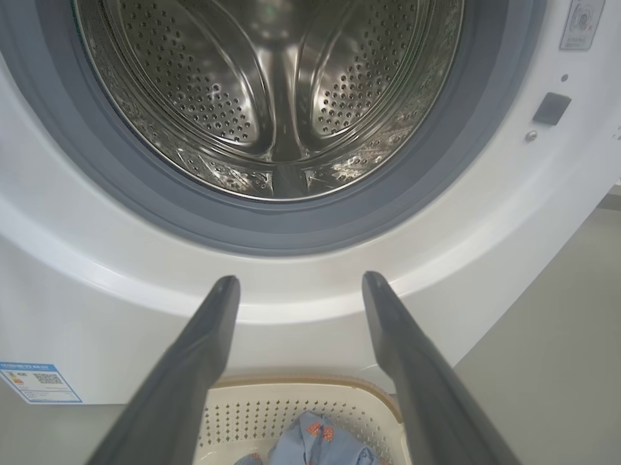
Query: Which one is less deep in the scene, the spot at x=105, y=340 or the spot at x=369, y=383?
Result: It's the spot at x=105, y=340.
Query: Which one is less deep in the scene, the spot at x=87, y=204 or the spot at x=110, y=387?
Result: It's the spot at x=87, y=204.
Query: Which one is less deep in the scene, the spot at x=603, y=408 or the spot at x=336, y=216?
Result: It's the spot at x=336, y=216.
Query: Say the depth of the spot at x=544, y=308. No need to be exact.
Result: Its depth is about 72 cm.
